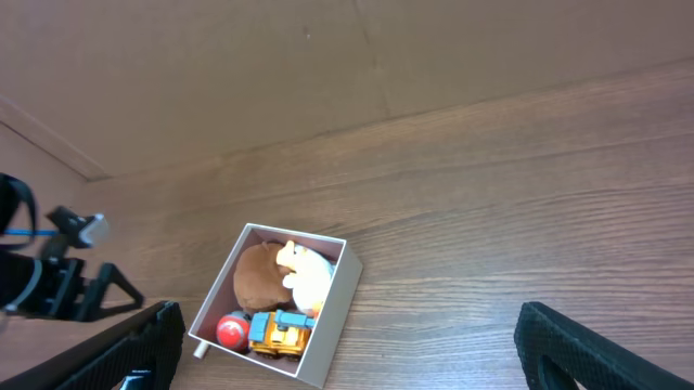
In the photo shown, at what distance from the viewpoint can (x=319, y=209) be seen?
689 mm

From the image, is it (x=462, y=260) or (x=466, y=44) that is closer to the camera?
(x=462, y=260)

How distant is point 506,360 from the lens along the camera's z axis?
441 millimetres

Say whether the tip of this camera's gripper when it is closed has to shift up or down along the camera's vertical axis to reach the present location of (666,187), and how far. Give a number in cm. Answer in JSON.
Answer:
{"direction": "up", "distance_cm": 4.3}

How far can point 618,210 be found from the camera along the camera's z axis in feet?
1.652

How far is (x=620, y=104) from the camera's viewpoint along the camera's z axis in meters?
0.606

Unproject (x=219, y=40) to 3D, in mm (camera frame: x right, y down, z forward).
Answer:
(-228, -281, 643)

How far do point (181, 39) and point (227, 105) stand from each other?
159 mm

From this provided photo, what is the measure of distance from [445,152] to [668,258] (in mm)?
355

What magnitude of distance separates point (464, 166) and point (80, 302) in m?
0.595

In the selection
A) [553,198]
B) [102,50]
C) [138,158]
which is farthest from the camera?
[138,158]

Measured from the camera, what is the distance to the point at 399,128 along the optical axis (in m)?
0.747

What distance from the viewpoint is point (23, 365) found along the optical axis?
69.5 cm

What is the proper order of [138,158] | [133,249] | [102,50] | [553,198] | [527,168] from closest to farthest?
[553,198] < [527,168] < [102,50] < [133,249] < [138,158]

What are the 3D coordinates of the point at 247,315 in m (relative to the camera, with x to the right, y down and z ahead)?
(-0.153, 0.195, 0.560)

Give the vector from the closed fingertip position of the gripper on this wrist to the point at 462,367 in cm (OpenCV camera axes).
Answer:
(15.4, 19.1, 35.7)

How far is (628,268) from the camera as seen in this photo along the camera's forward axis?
457 millimetres

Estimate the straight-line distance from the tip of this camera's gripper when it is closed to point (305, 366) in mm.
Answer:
400

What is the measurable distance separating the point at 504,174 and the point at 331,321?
1.231 feet

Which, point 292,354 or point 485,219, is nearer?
point 292,354

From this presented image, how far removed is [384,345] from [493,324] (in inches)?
6.00

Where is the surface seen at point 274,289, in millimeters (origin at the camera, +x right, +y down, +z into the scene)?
(-105, 147, 535)

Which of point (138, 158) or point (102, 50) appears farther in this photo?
point (138, 158)

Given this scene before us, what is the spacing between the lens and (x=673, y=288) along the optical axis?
428mm

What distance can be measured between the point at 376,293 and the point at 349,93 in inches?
15.87

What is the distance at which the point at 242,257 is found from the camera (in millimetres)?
576

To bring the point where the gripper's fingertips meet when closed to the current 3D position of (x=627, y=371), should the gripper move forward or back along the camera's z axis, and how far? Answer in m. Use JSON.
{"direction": "back", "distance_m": 0.036}
